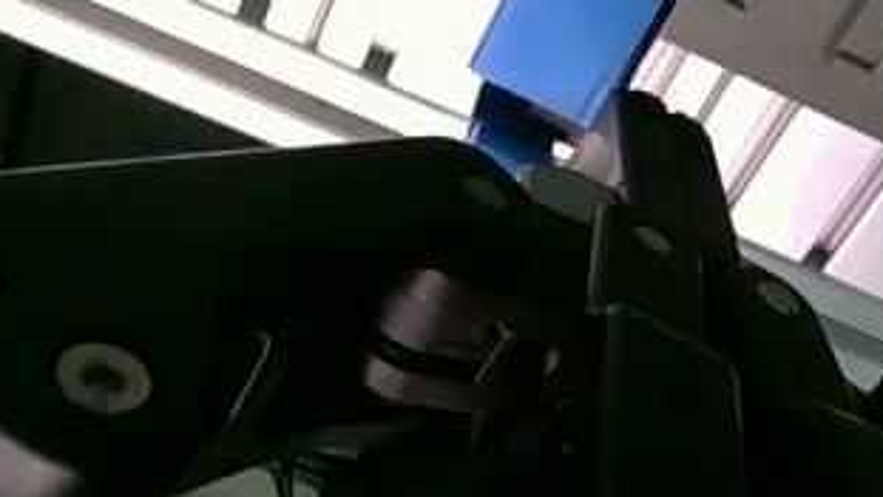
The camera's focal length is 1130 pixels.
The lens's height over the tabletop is 31.7 cm.
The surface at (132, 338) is 25.5 cm above the tabletop.
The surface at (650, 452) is 25.4 cm above the tabletop.
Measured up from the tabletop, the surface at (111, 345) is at 25.7 cm.
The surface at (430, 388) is 23.2 cm above the tabletop.
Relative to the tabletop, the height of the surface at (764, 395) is 23.3 cm.
